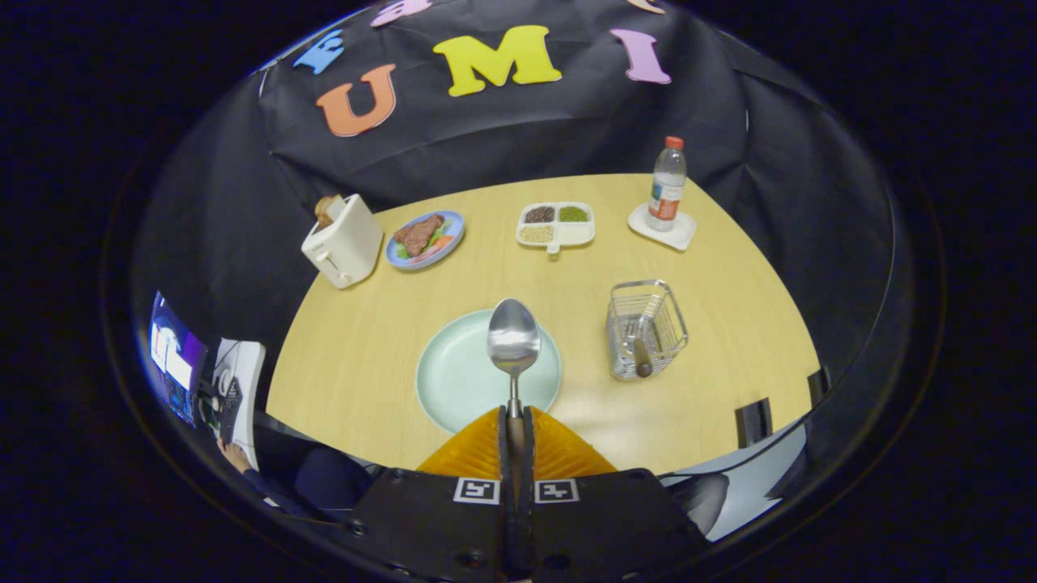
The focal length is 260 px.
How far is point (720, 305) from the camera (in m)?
0.34
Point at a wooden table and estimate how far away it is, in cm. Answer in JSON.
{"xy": [364, 348], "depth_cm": 39.9}
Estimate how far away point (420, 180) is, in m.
0.76
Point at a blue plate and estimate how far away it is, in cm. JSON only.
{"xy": [407, 262], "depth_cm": 50.2}
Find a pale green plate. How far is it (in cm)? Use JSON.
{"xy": [454, 380], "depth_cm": 33.4}
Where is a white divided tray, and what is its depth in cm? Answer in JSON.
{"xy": [557, 224], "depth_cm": 50.9}
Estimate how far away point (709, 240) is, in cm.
43.7
